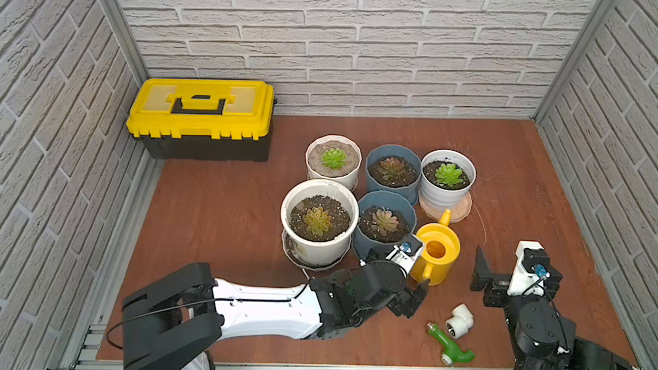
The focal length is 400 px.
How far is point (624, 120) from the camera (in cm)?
90.8
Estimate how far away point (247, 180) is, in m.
1.080
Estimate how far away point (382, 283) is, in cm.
59.6
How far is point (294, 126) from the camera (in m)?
1.221
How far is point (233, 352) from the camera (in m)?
0.814
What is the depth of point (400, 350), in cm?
81.7
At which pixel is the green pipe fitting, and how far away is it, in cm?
(452, 354), 78.6 cm
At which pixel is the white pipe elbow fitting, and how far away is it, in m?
(462, 319), 0.827 m
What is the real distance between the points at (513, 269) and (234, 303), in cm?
43.6
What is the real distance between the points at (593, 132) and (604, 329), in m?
0.472
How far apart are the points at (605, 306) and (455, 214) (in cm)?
36.8
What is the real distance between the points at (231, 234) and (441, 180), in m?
0.532
